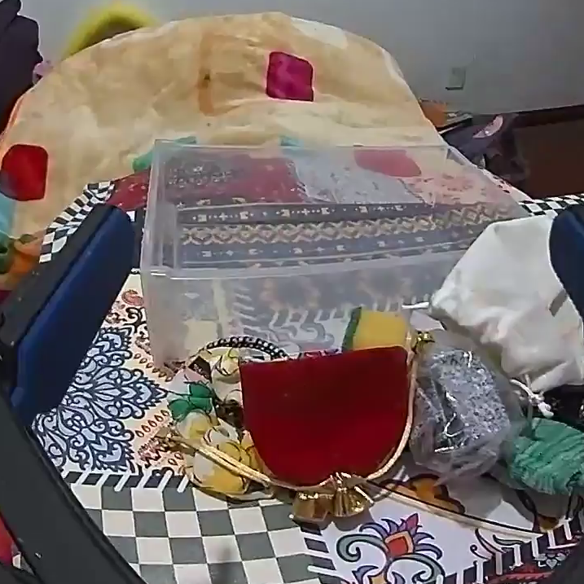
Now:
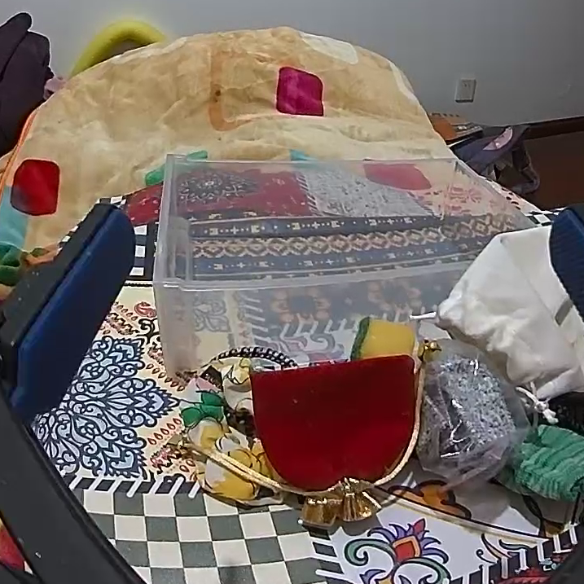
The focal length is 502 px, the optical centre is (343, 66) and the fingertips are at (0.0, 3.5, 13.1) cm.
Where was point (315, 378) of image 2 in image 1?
[306, 370]
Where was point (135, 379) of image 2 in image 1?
[122, 370]
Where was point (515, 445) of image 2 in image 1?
[510, 439]
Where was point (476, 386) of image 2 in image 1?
[469, 379]
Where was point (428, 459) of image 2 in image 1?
[421, 453]
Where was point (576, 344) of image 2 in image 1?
[570, 335]
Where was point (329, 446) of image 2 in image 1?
[320, 440]
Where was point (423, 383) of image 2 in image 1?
[415, 375]
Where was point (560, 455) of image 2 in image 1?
[555, 449]
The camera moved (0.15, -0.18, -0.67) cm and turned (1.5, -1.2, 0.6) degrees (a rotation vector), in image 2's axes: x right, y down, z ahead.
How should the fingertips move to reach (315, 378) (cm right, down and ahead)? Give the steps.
Same point in image 1: (306, 370)
Lens distortion: too large to triangulate
Estimated depth ≈ 19.4 cm
Right of the camera ≈ -1.3 cm
Down from the camera ≈ 14.1 cm
Offset = (right, down, depth) − fingertips = (-1.3, 14.1, 19.4) − (0.0, 3.5, 13.1) = (-1.3, 10.6, 6.3) cm
Would closing now pinch that exact spot? no
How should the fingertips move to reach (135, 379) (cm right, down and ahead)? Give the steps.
Same point in image 1: (122, 370)
Lens distortion: too large to triangulate
Estimated depth ≈ 23.5 cm
Right of the camera ≈ -12.3 cm
Down from the camera ≈ 18.6 cm
Offset = (right, down, depth) − fingertips = (-12.3, 18.6, 23.5) − (0.0, 3.5, 13.1) = (-12.3, 15.1, 10.4) cm
Would closing now pinch that exact spot? no
